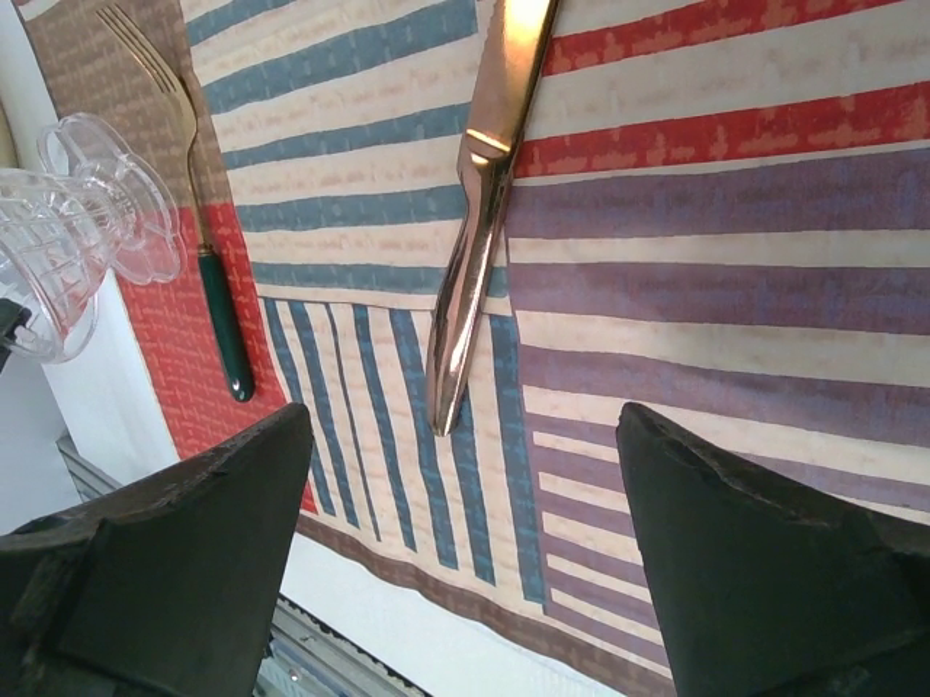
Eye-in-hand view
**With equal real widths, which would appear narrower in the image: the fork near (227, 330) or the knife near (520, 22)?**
the fork

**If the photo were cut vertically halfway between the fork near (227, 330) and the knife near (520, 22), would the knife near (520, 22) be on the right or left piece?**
right

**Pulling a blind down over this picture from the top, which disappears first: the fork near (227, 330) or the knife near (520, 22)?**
the knife

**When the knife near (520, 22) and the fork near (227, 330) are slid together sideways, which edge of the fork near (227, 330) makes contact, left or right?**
right

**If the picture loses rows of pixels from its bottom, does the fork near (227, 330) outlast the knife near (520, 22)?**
no

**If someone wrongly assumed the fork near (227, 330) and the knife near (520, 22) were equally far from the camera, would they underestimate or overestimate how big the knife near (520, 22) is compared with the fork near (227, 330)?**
overestimate

